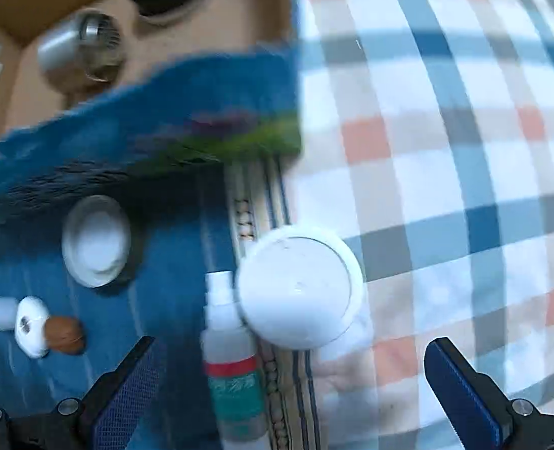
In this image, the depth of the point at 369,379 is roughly 18 centimeters.
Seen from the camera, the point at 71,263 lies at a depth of 19 centimeters.
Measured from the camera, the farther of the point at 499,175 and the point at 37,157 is the point at 499,175.
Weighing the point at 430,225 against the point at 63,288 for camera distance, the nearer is the point at 430,225.
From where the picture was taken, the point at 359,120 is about 19 centimeters away.
